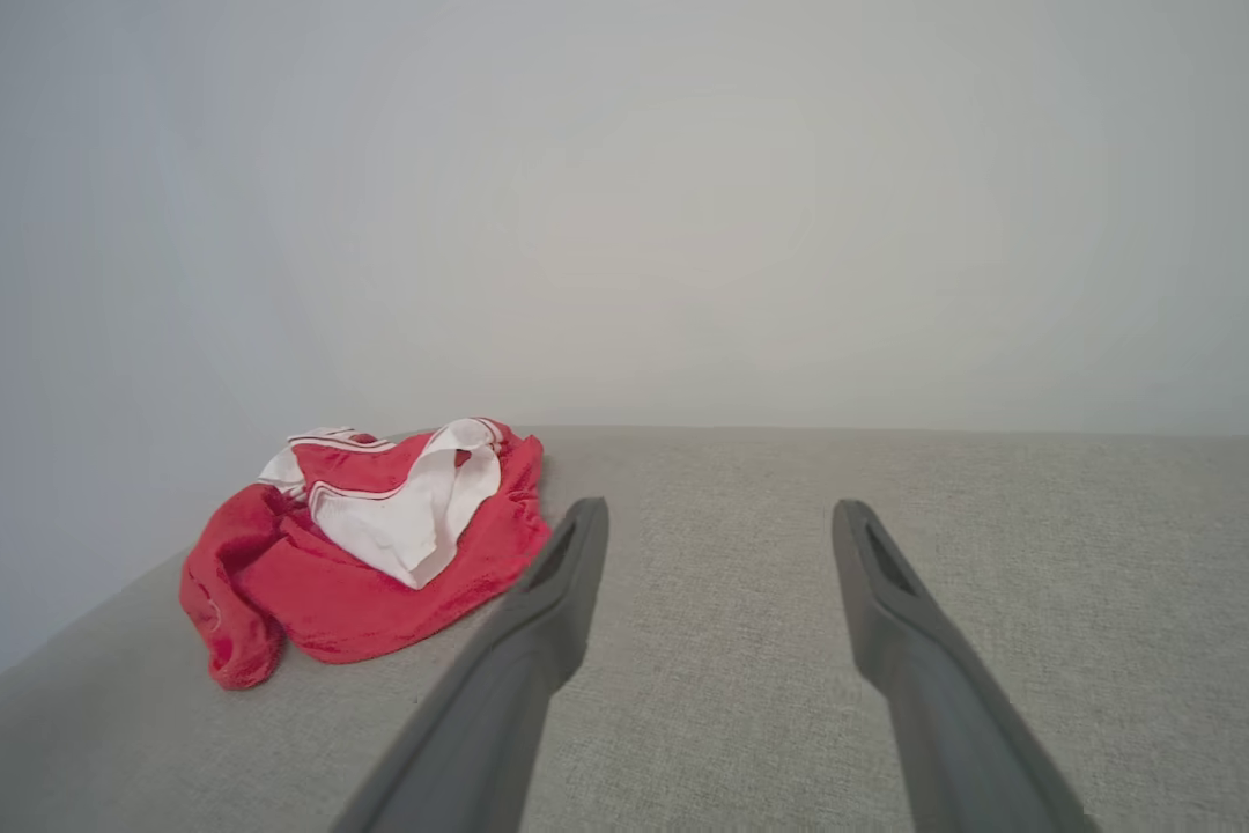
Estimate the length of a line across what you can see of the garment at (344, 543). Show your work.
Real size: about 21.0 cm
Endpoints: (180, 582), (537, 498)
Size in pixels = sqrt((537 - 180)^2 + (582 - 498)^2) = 367 px
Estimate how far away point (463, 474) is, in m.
0.399
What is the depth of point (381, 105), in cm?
66.1
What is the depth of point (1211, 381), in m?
0.520
